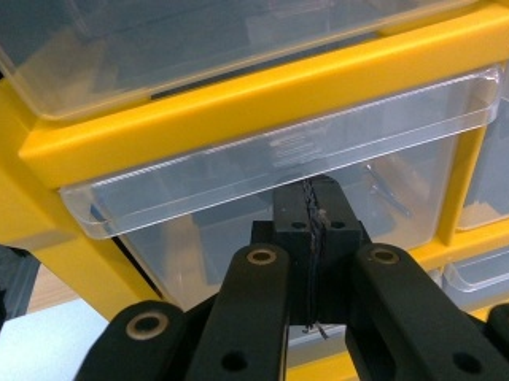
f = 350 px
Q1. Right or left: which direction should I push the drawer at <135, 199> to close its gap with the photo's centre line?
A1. right

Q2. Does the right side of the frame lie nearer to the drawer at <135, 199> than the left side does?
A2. no

